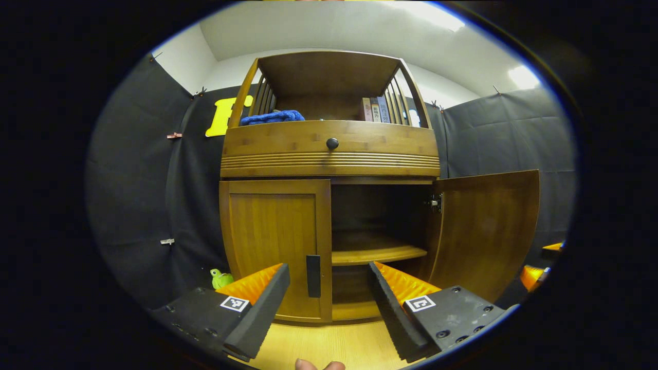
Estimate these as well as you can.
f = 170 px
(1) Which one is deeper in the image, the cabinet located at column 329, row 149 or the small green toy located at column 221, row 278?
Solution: small green toy
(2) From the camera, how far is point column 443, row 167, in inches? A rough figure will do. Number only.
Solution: 39
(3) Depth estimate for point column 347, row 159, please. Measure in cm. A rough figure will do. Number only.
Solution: 36
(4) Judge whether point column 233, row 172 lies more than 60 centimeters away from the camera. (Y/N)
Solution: N
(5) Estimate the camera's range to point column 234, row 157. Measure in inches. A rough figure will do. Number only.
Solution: 14
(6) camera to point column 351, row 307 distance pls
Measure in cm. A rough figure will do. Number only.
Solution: 45
